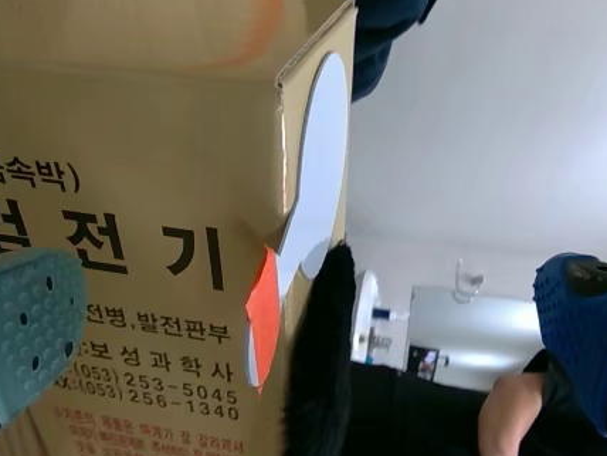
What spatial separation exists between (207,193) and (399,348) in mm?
2450

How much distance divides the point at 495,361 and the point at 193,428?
249.5cm

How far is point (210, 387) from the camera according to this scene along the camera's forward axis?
0.577 feet

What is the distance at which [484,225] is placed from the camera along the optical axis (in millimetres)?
2188

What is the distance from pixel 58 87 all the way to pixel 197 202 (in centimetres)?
4.0

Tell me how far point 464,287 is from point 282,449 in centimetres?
236.7

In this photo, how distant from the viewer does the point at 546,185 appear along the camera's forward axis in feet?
5.937

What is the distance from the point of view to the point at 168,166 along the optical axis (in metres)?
0.136

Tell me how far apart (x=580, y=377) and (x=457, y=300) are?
2.458m

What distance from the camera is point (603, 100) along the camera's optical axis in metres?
1.374

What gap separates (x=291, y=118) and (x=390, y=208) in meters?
2.142

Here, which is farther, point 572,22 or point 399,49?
point 399,49

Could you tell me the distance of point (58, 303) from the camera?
0.342ft

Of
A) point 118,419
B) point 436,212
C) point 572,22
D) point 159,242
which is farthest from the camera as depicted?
point 436,212

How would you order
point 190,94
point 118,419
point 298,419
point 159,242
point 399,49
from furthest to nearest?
point 399,49 > point 118,419 > point 298,419 > point 159,242 > point 190,94

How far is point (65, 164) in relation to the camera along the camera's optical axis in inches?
5.64

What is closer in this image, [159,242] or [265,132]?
[265,132]

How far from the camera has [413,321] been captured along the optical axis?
250.9 cm

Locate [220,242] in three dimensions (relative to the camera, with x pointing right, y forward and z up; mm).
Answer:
(-21, 144, -4)

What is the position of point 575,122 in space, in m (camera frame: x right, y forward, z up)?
(0.756, 1.484, 0.294)

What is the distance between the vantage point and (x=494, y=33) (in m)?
1.274

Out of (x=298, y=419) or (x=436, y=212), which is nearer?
(x=298, y=419)

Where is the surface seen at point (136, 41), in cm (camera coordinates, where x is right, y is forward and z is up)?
(-4.1, 14.6, 4.7)
